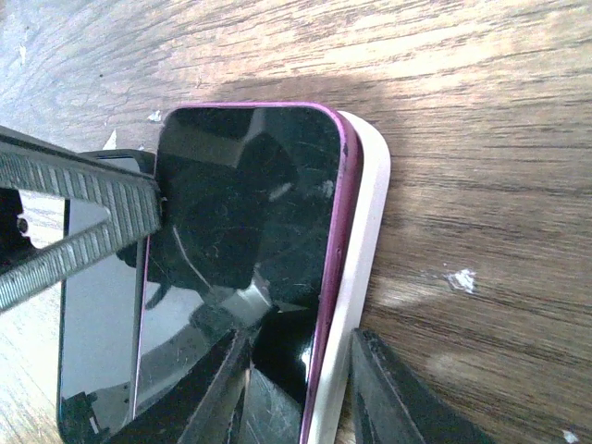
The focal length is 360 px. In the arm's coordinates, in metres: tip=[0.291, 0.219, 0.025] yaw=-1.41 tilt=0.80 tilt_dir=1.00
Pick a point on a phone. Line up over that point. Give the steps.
Phone: pixel (257, 179)
Where the gripper would land: (300, 352)
Error right in the image ≈ -0.007 m
Error up in the image ≈ 0.045 m
Image right, in the arm's axes = (cos(yaw), sin(yaw)) = (cos(-1.41), sin(-1.41)) = (0.160, -0.987)
Image up, in the arm's axes = (-sin(yaw), cos(yaw)) = (0.987, 0.160)
Move = error right · image right + error up · image up = -0.007 · (0.160, -0.987) + 0.045 · (0.987, 0.160) = (0.043, 0.014) m
Target = tip + move = (0.291, 0.219) + (0.043, 0.014) = (0.334, 0.233) m
Length of the move = √(0.043² + 0.014²) = 0.045 m
Lined up before moving (within 0.02 m)? 0.045 ≥ 0.02, so no
